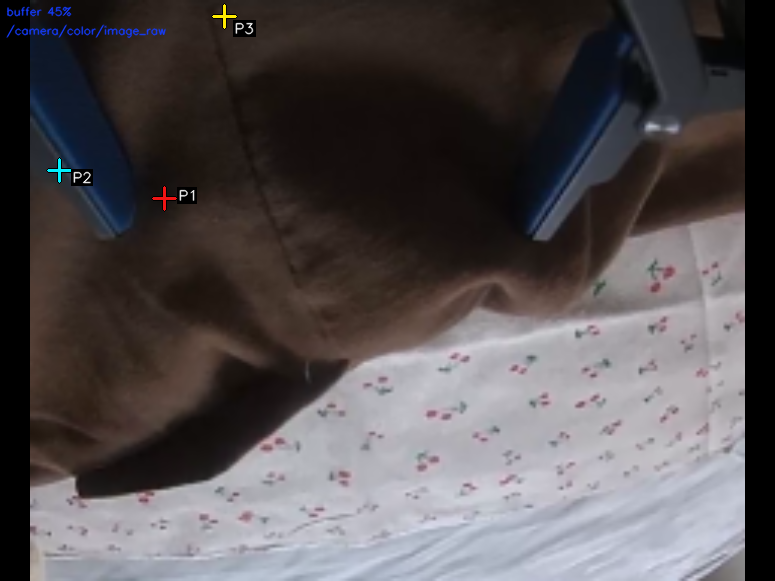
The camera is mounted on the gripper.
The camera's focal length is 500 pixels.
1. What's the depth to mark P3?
9.1cm
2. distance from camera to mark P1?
10.7cm
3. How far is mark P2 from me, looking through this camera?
7.7cm
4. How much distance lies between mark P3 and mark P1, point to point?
4.4cm
